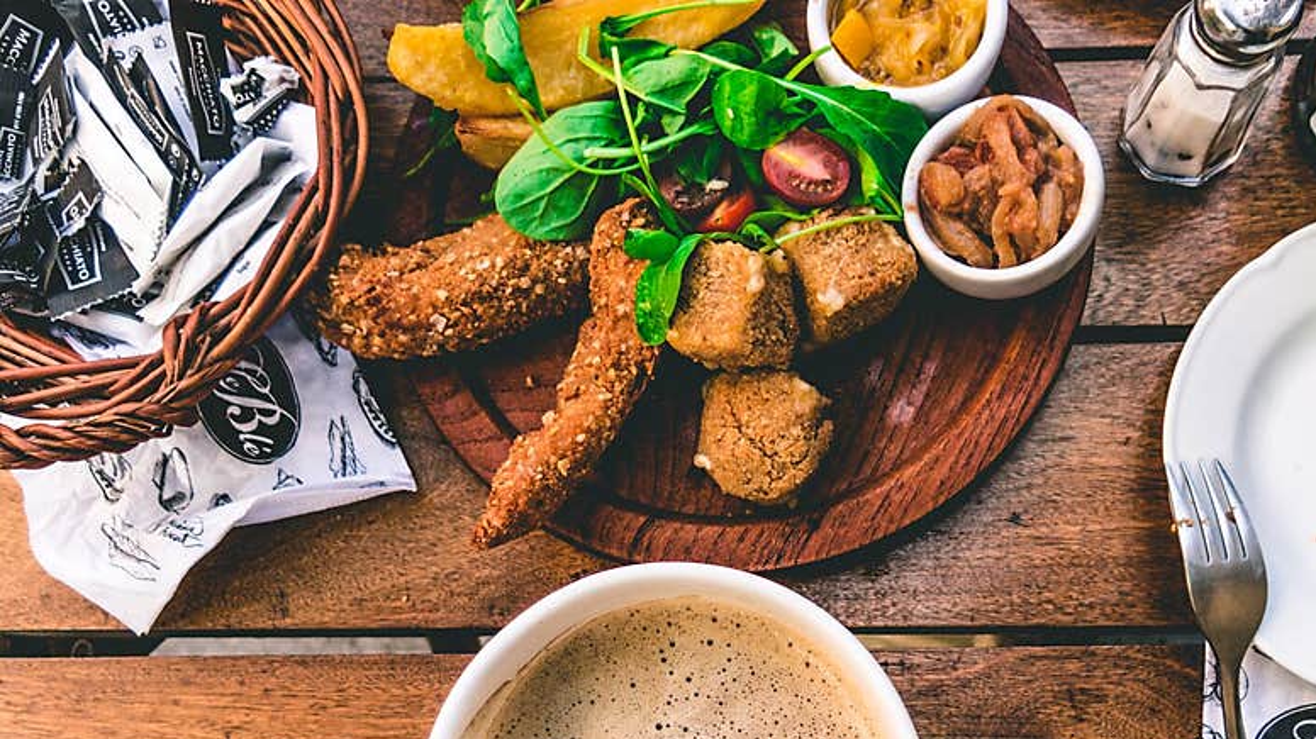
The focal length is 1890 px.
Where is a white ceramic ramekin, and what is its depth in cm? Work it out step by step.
Position in the image: (1037, 265)
Edge pixels: (920, 256), (1103, 163)
Size in the image = sqrt((1103 - 920)**2 + (256 - 163)**2) = 205 px
Physical size ~ 6.0 cm
Depth = focal length * physical size / size in the image = 1890 * 6.0 / 205 = 55.3 cm
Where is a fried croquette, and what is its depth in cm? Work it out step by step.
Position in the image: (580, 392)
Edge pixels: (496, 544), (652, 216)
Size in the image = sqrt((652 - 496)**2 + (544 - 216)**2) = 363 px
Physical size ~ 10.6 cm
Depth = focal length * physical size / size in the image = 1890 * 10.6 / 363 = 55.2 cm
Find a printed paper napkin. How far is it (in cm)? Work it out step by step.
Position in the image: (214, 475)
Edge pixels: (41, 563), (370, 394)
Size in the image = sqrt((370 - 41)**2 + (563 - 394)**2) = 370 px
Physical size ~ 11.3 cm
Depth = focal length * physical size / size in the image = 1890 * 11.3 / 370 = 57.7 cm
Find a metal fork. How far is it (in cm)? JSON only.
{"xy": [1228, 638], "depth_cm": 55.4}
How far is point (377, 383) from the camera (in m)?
0.59
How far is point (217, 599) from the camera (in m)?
0.59
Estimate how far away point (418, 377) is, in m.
0.58
